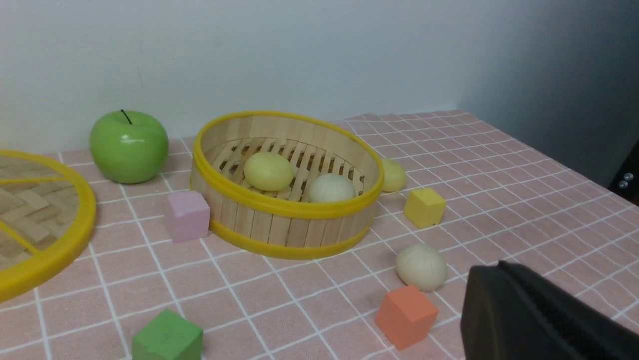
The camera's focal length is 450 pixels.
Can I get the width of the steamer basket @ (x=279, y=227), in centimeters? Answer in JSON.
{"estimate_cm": 20.0}

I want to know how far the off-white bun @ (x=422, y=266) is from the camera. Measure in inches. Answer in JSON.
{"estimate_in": 17.5}

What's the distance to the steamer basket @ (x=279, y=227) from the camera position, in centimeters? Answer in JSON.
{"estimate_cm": 43.6}

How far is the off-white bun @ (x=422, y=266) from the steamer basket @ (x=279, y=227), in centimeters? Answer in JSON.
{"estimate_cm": 14.5}

